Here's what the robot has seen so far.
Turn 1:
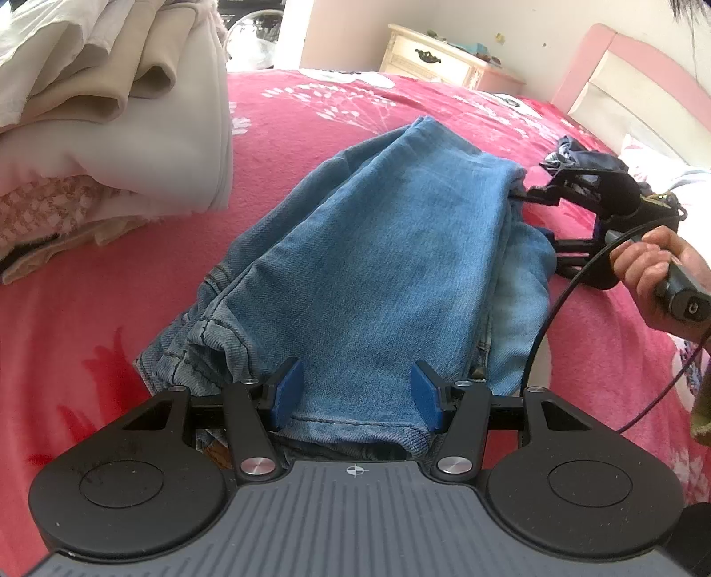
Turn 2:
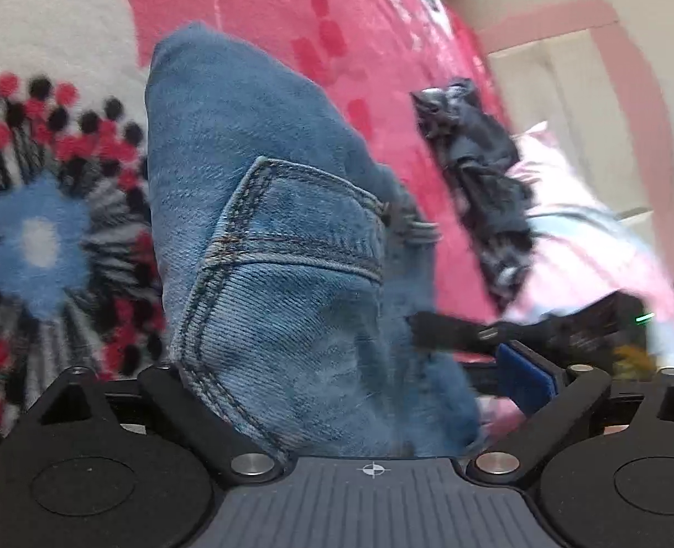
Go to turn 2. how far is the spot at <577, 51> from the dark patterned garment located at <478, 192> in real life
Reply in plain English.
Close to 94.4 cm.
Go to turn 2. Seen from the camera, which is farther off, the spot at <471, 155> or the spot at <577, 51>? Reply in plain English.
Looks like the spot at <577, 51>.
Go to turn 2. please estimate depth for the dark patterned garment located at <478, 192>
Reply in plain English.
Its depth is about 50.8 cm.
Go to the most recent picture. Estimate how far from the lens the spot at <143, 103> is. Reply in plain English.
15.9 cm, roughly.
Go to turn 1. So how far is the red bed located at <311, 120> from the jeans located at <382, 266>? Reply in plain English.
Around 25.8 cm, point to point.
